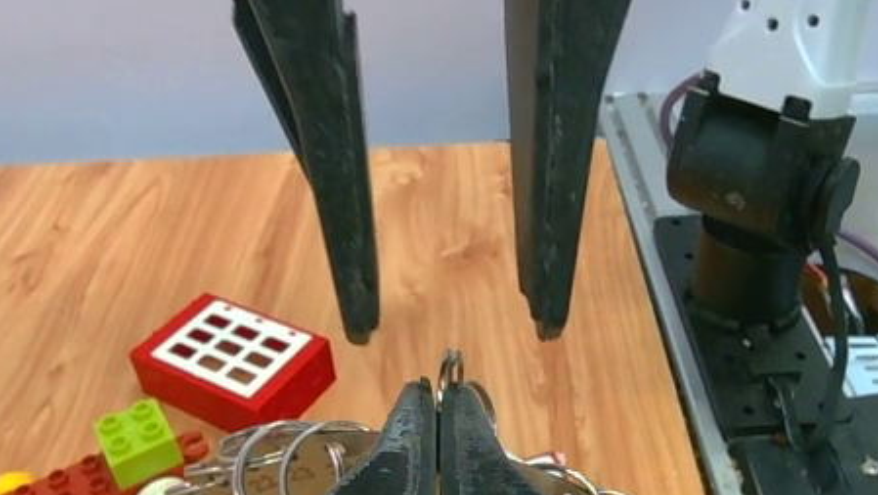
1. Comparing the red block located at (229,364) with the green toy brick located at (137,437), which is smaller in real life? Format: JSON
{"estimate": "green toy brick"}
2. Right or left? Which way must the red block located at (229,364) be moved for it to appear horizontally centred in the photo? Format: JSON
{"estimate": "right"}
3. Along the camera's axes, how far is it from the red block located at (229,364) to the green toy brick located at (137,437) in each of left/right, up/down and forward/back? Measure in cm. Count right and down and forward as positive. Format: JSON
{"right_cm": -3.0, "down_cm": 3.1, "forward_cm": -5.5}
